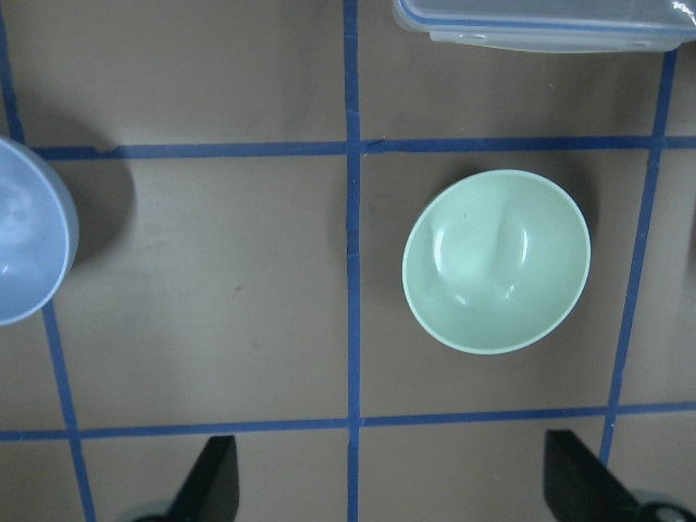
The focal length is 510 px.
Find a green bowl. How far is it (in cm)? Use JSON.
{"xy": [496, 265], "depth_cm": 41.3}
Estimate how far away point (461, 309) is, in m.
0.41
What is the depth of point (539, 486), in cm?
48.7
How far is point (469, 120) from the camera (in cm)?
38.1
